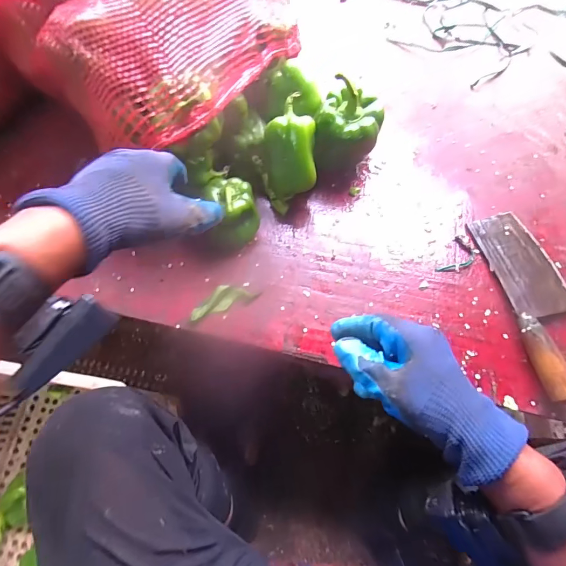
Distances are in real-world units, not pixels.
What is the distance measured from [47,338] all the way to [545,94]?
29.45 inches

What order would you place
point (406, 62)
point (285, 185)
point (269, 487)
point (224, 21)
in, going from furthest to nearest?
1. point (269, 487)
2. point (406, 62)
3. point (285, 185)
4. point (224, 21)

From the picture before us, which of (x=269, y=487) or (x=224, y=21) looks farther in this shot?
(x=269, y=487)

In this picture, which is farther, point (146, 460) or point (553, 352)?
point (553, 352)

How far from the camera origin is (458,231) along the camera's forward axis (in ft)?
1.646

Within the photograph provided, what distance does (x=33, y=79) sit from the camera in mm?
423

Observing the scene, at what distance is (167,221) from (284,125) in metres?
0.240

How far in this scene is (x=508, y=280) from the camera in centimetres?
46.8

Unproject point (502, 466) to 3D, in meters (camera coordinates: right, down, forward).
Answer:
(0.155, 0.129, 0.257)

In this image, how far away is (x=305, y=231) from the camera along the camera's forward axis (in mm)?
510

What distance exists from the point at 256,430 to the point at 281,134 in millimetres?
568

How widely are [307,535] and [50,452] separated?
21.82 inches

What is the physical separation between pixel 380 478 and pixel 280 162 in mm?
603

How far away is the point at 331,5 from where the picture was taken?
2.261ft

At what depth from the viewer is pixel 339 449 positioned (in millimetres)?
725

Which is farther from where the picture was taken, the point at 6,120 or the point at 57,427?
the point at 6,120

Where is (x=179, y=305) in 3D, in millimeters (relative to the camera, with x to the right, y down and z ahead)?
(-136, 29, 476)

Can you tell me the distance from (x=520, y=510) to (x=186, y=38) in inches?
19.70

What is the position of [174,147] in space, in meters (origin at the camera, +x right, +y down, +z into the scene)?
(-0.113, -0.140, 0.378)

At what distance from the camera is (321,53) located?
64.1 cm

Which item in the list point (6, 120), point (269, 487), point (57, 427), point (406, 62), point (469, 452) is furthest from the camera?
point (269, 487)

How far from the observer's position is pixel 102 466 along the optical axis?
11.59 inches

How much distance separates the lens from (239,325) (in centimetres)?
46.5
